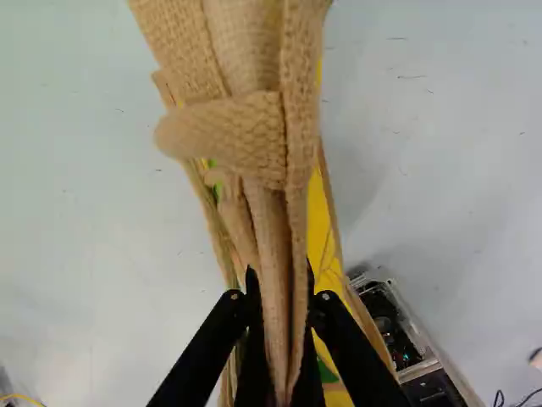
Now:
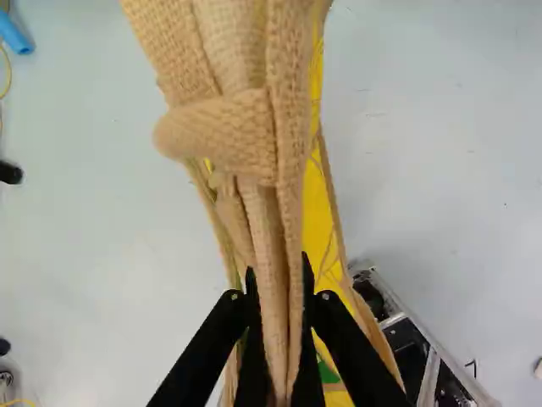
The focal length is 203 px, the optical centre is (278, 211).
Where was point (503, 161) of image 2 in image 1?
out of view
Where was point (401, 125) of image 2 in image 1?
[440, 94]
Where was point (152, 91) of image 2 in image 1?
[87, 42]
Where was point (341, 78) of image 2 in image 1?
[365, 20]
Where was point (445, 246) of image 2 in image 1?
[468, 246]
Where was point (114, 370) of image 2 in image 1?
[102, 373]
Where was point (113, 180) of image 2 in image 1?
[54, 171]
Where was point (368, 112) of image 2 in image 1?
[399, 74]
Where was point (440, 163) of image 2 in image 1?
[481, 147]
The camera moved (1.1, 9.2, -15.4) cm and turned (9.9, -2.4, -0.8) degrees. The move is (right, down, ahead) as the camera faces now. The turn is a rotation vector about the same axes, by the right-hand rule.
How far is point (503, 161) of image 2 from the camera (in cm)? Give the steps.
Match in image 1: out of view, so can't triangulate
Depth by eye ≈ 65.4 cm
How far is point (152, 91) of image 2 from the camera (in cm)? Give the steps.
Match in image 1: (87, 42)
Lens distortion: too large to triangulate
Depth by eye ≈ 67.3 cm
